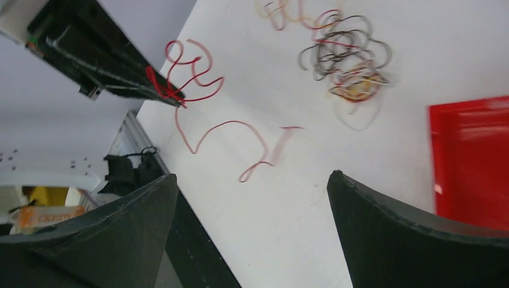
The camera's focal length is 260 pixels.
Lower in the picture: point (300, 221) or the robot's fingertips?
point (300, 221)
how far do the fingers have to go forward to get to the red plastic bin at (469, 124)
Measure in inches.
5.1 in
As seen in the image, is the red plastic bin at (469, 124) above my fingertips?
yes
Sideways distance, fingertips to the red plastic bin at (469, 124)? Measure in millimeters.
right 253 mm
